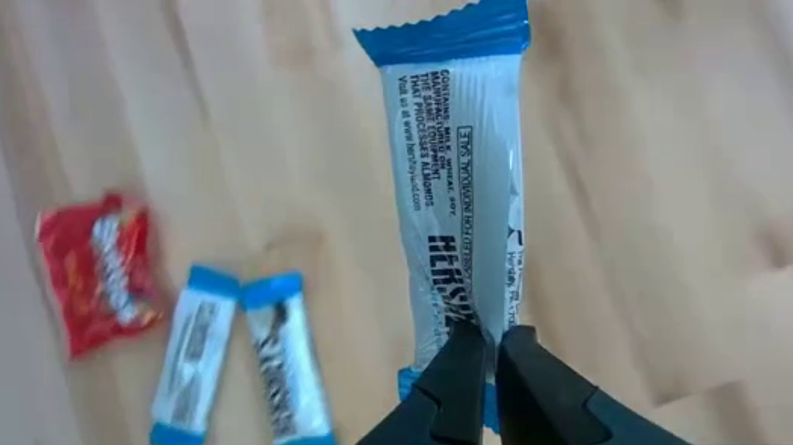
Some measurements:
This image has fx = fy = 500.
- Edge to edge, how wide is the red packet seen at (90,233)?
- It measures about 5.8 cm.
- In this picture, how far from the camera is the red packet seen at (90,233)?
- That's 26.2 cm.
